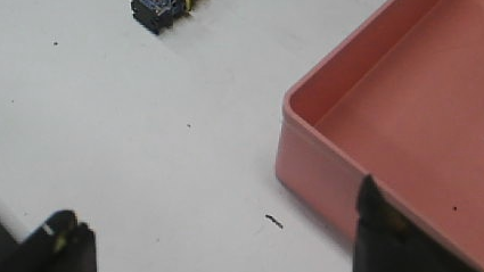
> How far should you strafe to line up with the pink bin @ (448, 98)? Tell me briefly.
Probably 198 mm to the right.
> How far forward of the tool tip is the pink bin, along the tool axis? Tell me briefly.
355 mm in the pointing direction.
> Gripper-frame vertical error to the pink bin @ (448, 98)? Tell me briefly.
It's 103 mm down in the gripper's frame.
